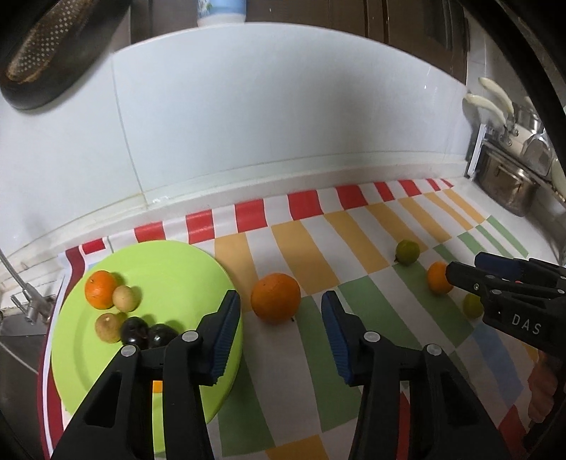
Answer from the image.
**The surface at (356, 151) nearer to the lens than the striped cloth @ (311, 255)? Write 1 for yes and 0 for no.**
0

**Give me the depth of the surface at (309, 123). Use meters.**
about 0.247 m

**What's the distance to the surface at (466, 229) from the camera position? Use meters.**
about 0.252 m

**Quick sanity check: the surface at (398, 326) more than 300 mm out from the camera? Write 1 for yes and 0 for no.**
0

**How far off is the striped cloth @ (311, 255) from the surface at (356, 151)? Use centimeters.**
about 18.5 cm

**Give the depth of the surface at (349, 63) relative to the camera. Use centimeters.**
about 20.1 cm

